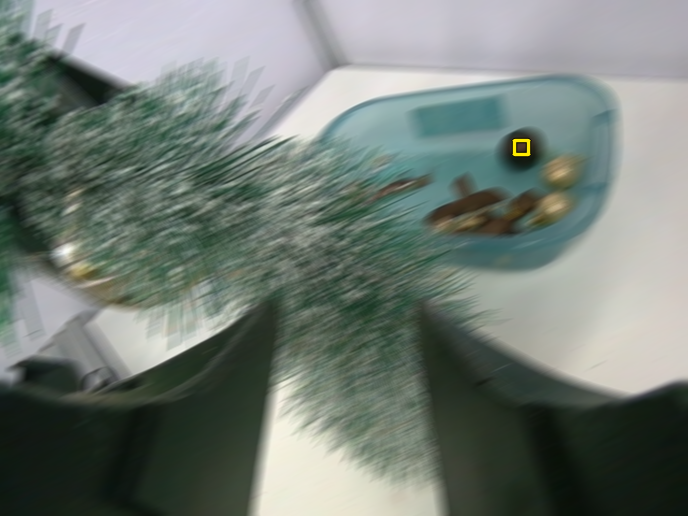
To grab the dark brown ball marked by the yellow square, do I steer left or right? From what I can see, right.
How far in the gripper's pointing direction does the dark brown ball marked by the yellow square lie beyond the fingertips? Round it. I'd say 34 cm.
